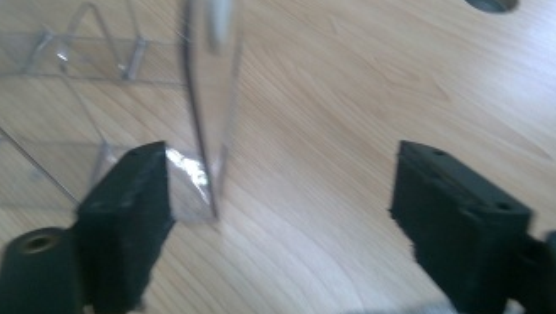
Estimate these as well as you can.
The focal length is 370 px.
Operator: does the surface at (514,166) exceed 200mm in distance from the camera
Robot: yes
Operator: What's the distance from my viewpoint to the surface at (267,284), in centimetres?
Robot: 20
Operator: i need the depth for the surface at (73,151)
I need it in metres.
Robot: 0.23
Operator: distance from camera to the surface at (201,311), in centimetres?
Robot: 19
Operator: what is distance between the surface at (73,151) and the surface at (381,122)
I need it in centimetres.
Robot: 21
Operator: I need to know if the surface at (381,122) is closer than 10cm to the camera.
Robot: no
